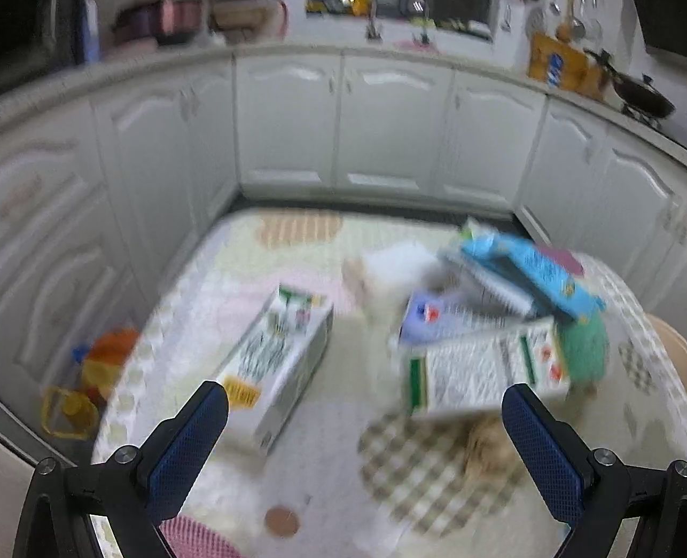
**I need to know which is nearer the camera, pixel [363, 90] or pixel [208, 56].
[a] pixel [363, 90] [b] pixel [208, 56]**
b

**How far away from the viewer does pixel [395, 106] sit?
[a] 5.9 feet [b] 2.9 feet [c] 8.4 feet [d] 4.2 feet**
d

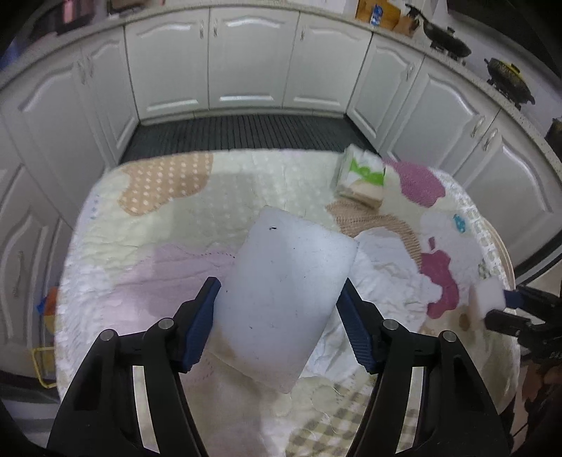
**I need to know which is nearer the camera, pixel [328, 272] or pixel [403, 187].
[a] pixel [403, 187] [b] pixel [328, 272]**
b

**How far away from the viewer does pixel [422, 240] sit?
[a] 1.0 feet [b] 0.7 feet [c] 0.5 feet [d] 0.3 feet**
b

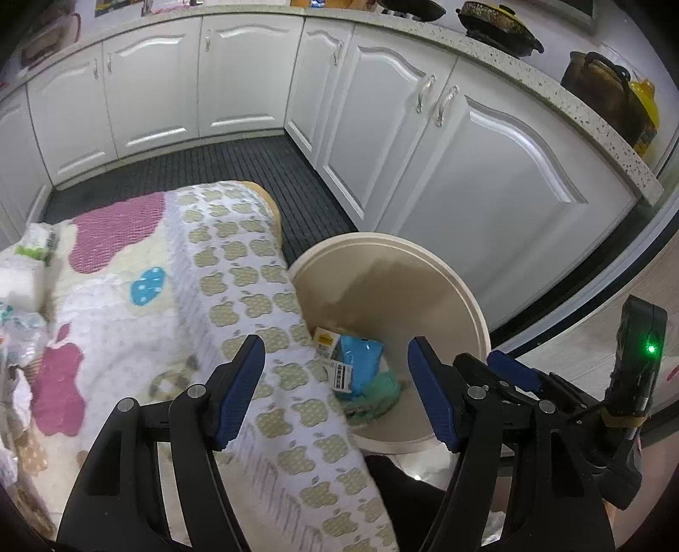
**I need to know which is nearer the camera, pixel [500, 237] or pixel [329, 116].
[a] pixel [500, 237] [b] pixel [329, 116]**
a

**How far away from the viewer does pixel [362, 272] sit?
[a] 1.2 feet [b] 2.1 feet**
a

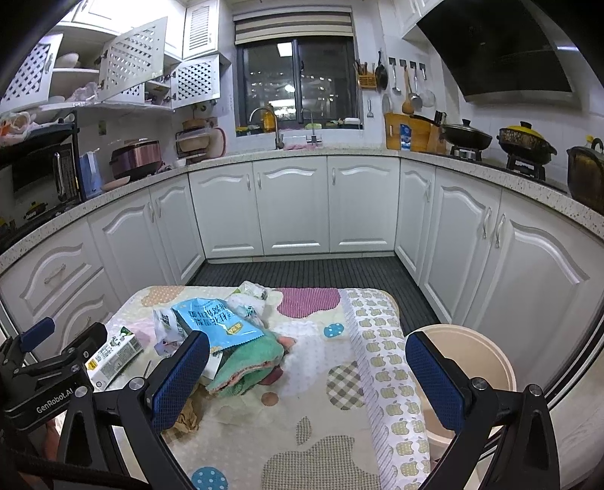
**I need to know which is nearer the camera, pixel [474, 323] or pixel [386, 278].
[a] pixel [474, 323] [b] pixel [386, 278]**
a

**How far away from the viewer does pixel [301, 219] sit?
[a] 21.7 feet [b] 10.4 feet [c] 45.3 feet [d] 5.0 feet**
d

